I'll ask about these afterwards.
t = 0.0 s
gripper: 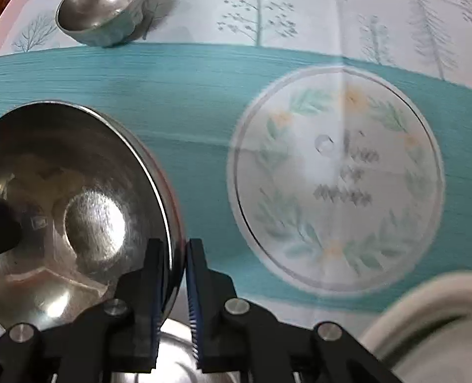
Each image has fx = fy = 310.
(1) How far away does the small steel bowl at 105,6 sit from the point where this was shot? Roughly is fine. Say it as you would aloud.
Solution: Twenty-eight centimetres.
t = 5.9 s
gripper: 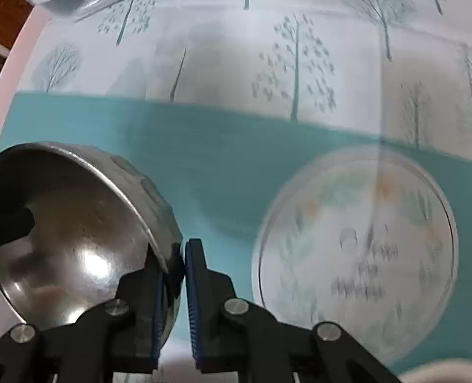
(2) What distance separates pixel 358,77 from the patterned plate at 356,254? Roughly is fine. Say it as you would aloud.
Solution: Seventeen centimetres.
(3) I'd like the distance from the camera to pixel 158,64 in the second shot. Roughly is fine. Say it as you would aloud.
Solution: Thirty-one centimetres.
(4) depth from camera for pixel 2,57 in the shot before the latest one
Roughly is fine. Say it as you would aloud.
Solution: Thirty-three centimetres.
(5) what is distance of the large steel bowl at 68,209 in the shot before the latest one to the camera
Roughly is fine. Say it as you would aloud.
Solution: Fourteen centimetres.
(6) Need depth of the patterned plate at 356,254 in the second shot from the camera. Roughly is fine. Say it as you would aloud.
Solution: Twenty-five centimetres.
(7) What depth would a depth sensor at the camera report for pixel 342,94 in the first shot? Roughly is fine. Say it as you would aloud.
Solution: Twenty-six centimetres.
